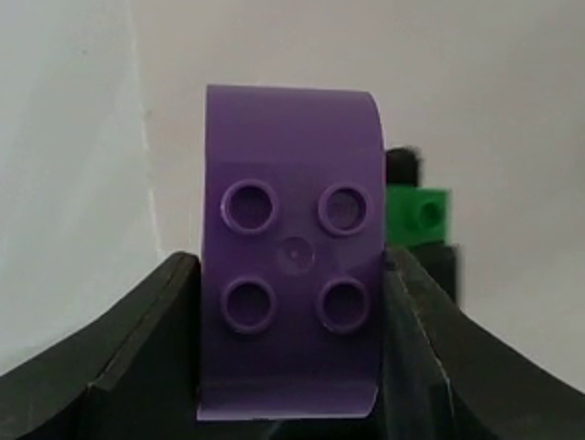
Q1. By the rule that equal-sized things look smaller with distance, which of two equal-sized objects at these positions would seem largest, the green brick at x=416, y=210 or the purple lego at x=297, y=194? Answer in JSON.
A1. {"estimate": "the purple lego"}

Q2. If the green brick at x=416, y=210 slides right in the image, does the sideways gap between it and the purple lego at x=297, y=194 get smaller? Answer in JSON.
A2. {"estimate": "no"}

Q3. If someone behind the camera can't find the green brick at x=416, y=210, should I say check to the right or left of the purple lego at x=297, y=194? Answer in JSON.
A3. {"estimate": "right"}

